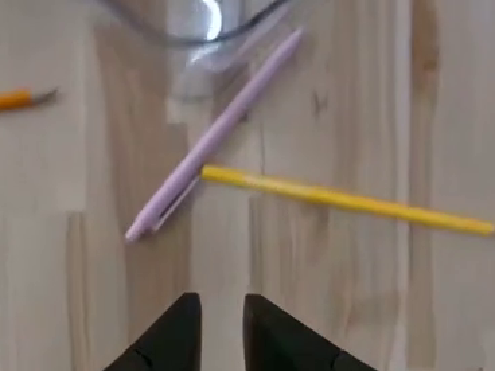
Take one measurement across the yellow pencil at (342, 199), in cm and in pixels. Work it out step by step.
True size ≈ 16.4 cm
Opposite edges: (203, 171), (494, 231)
Apparent size = √((494 − 203)² + (231 − 171)²) = 297 px
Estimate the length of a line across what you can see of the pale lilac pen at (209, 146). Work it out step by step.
True size ≈ 14.4 cm
Opposite edges: (131, 241), (302, 36)
Apparent size = √((302 − 131)² + (241 − 36)²) = 267 px
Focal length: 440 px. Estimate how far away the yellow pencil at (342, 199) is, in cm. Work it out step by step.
Depth = focal length × true size / apparent size = 440 × 16.4 / 297 = 24.3 cm
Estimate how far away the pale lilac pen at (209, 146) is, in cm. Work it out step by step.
Depth = focal length × true size / apparent size = 440 × 14.4 / 267 = 23.7 cm
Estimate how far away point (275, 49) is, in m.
0.235
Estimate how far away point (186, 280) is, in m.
0.241
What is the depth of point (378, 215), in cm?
24.0
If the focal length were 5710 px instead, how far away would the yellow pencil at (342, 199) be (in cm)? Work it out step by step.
Depth = focal length × true size / apparent size = 5710 × 16.4 / 297 = 315.3 cm
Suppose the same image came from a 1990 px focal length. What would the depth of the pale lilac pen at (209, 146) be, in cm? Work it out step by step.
Depth = focal length × true size / apparent size = 1990 × 14.4 / 267 = 107.3 cm
